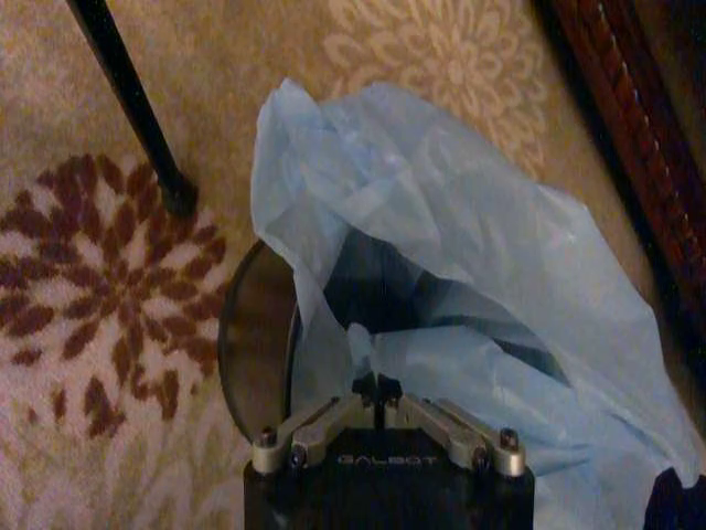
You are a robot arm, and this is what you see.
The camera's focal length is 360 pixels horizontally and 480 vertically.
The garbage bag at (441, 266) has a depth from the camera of 185 mm.
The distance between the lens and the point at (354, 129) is 197 mm.
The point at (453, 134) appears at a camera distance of 191 mm.
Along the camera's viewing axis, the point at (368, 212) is 178 mm out.
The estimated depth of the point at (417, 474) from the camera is 125 mm.
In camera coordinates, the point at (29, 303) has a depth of 331 mm.
